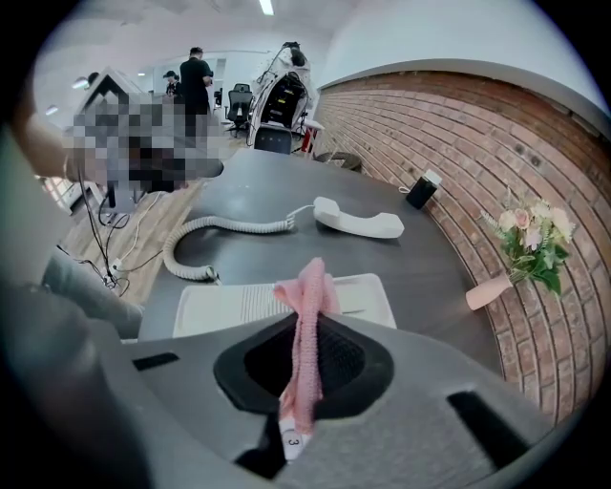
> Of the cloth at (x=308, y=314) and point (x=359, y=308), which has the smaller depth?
the cloth at (x=308, y=314)
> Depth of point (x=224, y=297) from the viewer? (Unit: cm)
12.0 cm
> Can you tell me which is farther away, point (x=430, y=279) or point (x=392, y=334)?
point (x=430, y=279)
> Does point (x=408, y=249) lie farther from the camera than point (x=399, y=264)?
yes
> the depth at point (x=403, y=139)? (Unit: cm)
65.9 cm
